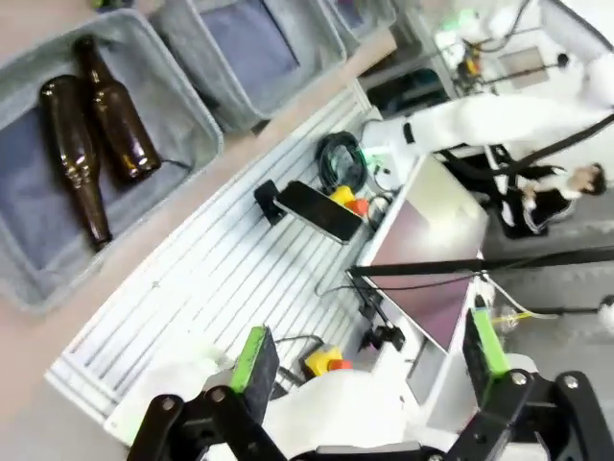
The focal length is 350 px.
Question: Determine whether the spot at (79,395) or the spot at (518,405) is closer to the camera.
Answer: The spot at (518,405).

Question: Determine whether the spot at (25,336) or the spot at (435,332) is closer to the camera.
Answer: The spot at (25,336).

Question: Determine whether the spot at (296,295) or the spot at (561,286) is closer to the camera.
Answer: The spot at (296,295).

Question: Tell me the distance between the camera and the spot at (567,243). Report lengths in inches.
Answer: 104.2 inches.

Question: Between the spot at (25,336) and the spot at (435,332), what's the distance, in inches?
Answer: 35.5 inches.

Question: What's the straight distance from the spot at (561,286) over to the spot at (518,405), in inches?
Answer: 121.1 inches.

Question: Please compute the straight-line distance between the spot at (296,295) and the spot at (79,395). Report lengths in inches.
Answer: 18.8 inches.

